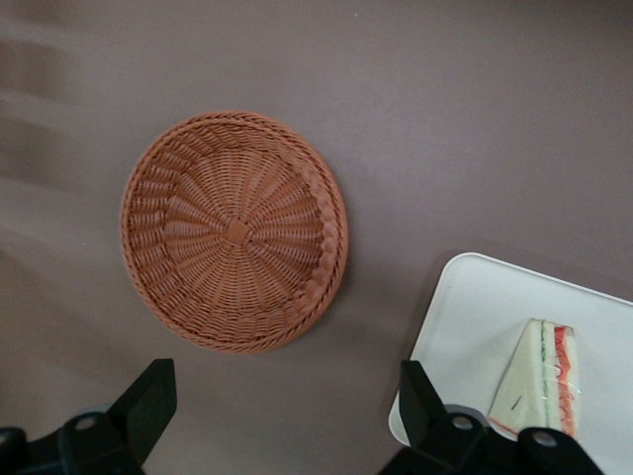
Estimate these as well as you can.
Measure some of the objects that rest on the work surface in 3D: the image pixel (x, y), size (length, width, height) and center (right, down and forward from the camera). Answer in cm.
- brown wicker basket: [234, 230]; [28.2, 28.0, 5.8]; [-10.1, -0.4, 48.6] cm

